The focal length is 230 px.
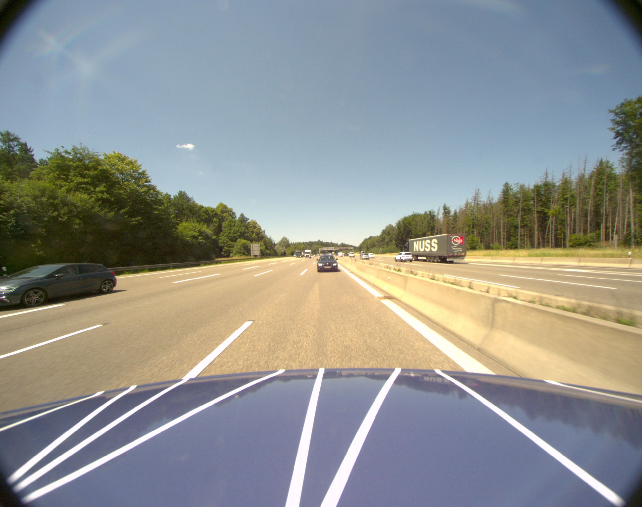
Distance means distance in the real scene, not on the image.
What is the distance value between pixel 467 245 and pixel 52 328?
3318cm

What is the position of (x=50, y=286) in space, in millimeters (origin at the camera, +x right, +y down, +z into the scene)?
(-9859, 1091, 8186)

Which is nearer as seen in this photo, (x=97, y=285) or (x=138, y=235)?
(x=97, y=285)

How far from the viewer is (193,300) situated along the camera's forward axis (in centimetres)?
875

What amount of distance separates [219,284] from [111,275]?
15.6ft

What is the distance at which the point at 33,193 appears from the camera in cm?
1903

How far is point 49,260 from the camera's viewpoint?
20.0 metres

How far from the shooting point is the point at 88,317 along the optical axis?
6704mm

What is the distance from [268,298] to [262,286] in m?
3.50

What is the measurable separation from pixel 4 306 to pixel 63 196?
2038cm

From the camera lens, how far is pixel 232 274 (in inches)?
765

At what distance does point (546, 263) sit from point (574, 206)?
202 feet

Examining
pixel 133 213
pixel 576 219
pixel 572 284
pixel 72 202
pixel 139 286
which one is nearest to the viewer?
pixel 572 284

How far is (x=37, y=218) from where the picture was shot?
1928cm

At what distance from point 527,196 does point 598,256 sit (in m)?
55.0

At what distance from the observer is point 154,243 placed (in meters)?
32.4

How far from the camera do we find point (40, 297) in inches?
309

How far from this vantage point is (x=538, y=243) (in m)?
78.3

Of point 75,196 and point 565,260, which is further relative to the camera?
point 565,260

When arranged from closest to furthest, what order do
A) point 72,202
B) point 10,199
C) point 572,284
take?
point 572,284
point 10,199
point 72,202

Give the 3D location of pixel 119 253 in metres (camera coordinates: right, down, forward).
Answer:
(-24.27, -0.35, 27.02)

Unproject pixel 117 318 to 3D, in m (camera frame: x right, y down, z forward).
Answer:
(-5.82, 1.79, 6.40)
